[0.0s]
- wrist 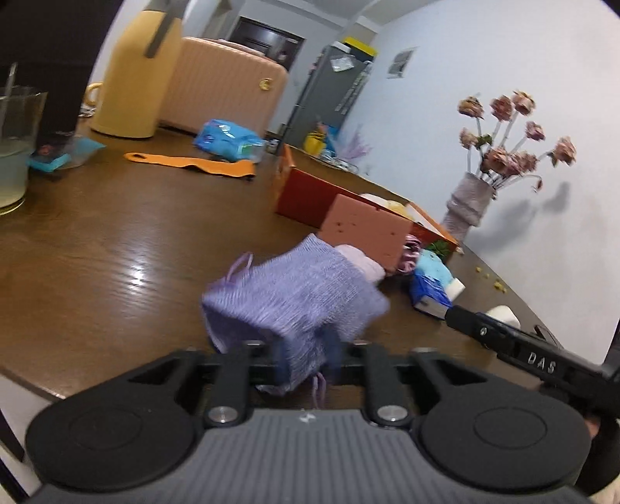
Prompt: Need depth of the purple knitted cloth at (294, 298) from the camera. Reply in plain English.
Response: Somewhere near 14.6 cm.

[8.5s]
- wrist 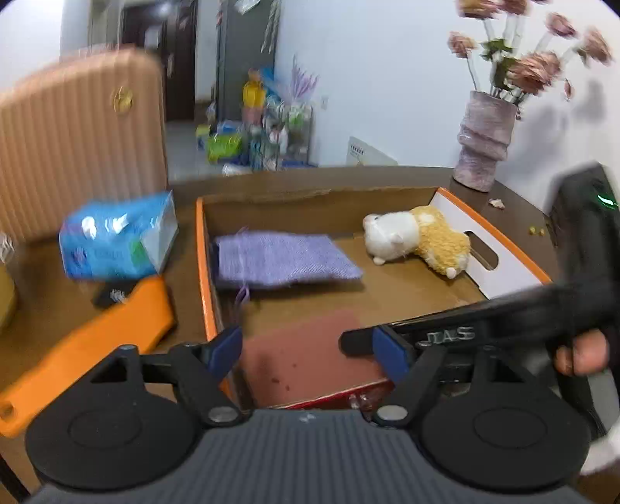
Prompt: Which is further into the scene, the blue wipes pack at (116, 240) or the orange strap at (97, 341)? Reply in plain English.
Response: That would be the blue wipes pack.

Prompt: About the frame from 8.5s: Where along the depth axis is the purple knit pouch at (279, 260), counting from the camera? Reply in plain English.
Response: The purple knit pouch at (279, 260) sits about 26.9 cm away.

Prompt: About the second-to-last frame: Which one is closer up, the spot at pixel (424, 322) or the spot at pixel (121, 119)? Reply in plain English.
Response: The spot at pixel (424, 322) is nearer the lens.

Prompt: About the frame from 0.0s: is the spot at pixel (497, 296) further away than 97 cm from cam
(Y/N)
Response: N

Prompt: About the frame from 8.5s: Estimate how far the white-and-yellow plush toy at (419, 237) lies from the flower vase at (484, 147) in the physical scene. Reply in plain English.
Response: It comes to 41.1 cm.

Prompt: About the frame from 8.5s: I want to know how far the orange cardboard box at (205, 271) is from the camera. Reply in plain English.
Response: Maybe 19.5 cm.

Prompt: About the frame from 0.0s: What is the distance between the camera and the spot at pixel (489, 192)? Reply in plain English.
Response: 77.8 cm, roughly.

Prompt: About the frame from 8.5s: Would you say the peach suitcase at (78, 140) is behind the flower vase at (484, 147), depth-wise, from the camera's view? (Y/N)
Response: N

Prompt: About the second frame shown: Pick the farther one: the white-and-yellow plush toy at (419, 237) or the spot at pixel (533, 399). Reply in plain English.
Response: The white-and-yellow plush toy at (419, 237) is deeper.

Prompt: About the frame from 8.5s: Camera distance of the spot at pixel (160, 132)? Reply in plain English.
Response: The camera is 31.7 cm from the spot at pixel (160, 132).

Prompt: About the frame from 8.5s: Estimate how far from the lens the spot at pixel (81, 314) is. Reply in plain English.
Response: It's 22.4 cm away.

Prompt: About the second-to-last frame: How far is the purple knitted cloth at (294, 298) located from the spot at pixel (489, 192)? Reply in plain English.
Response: I'd say 89.0 cm.

